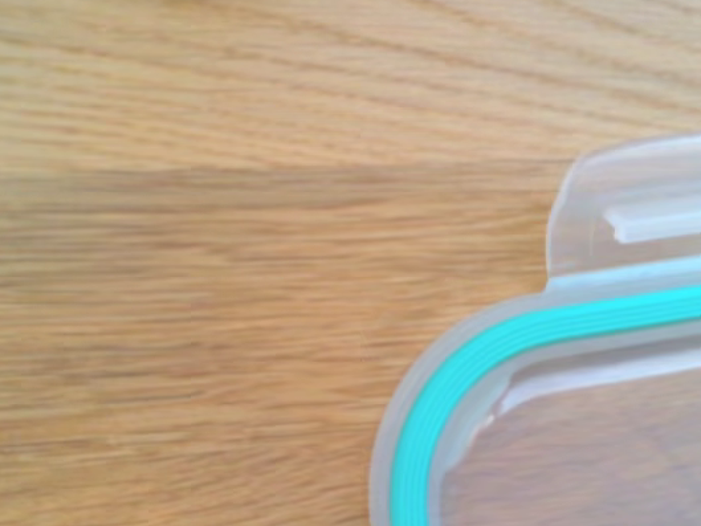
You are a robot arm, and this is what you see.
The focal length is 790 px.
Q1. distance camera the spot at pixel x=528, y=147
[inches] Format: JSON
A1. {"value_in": 6.1}

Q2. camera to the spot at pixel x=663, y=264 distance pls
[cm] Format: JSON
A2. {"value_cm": 16.0}

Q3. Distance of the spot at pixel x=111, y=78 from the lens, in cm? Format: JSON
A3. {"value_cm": 13.9}

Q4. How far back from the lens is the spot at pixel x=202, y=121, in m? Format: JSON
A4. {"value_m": 0.142}

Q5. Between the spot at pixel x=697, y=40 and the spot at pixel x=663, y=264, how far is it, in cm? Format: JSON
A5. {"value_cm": 4.7}

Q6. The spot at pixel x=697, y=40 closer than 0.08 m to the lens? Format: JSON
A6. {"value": false}

